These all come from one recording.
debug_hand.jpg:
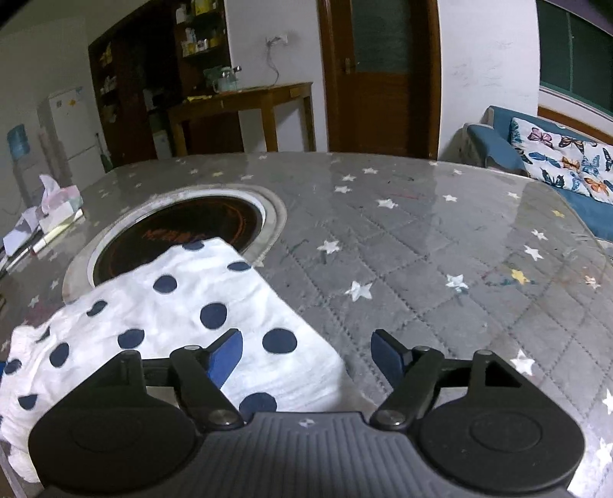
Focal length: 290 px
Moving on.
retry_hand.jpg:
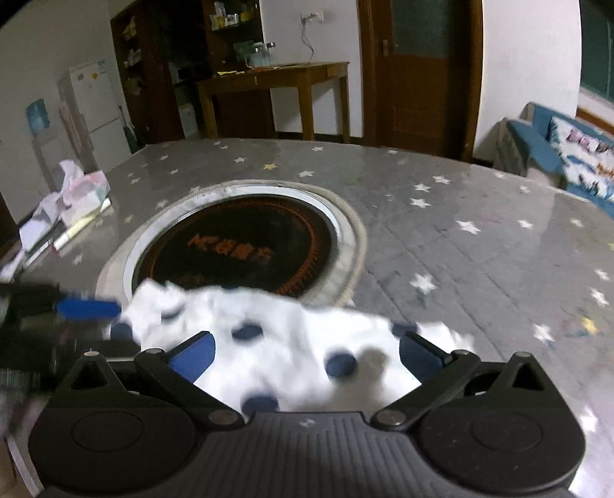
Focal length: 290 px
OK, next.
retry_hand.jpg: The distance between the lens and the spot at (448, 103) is 1.71 meters.
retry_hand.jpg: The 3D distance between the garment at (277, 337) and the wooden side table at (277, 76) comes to 1.52 meters.
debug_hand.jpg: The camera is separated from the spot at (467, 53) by 1.28 meters.
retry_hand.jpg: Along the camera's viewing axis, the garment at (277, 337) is 0.17 meters out.
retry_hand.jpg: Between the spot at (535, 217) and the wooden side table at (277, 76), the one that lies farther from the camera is the wooden side table at (277, 76).
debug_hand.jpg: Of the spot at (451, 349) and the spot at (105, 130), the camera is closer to the spot at (451, 349).
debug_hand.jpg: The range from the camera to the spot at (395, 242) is 0.28 meters.
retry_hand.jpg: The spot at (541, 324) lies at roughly 0.19 meters from the camera.
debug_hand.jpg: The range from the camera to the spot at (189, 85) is 2.18 meters.
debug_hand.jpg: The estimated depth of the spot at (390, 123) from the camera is 2.01 meters.
